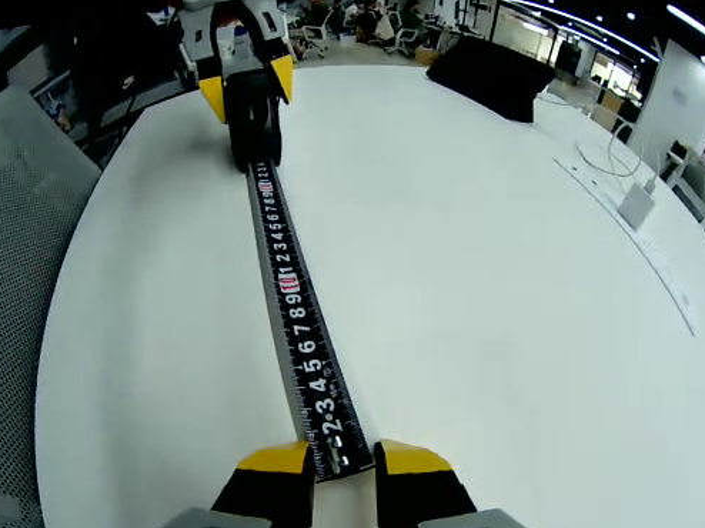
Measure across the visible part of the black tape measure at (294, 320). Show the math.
Physical span ≈ 2.6 cm
Edge pixels: (273, 327), (321, 312)
Span in the image = √((321 − 273)² + (327 − 312)²) = 50 px
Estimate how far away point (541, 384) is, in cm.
14.0
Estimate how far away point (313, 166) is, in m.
0.251
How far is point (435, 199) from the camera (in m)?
0.227
